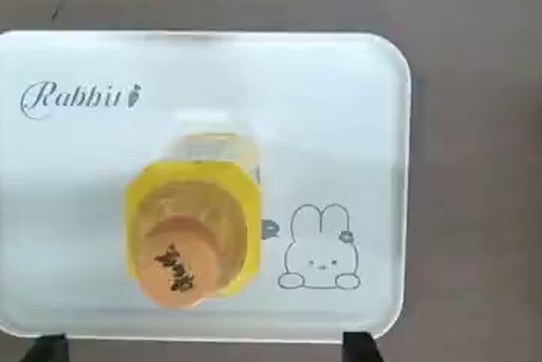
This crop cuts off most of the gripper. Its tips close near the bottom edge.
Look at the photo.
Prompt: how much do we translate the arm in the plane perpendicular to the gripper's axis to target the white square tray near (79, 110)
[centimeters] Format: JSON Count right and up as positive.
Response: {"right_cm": -10.8, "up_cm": 4.8}

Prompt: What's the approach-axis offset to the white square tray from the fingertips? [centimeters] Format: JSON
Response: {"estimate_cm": 26.4}

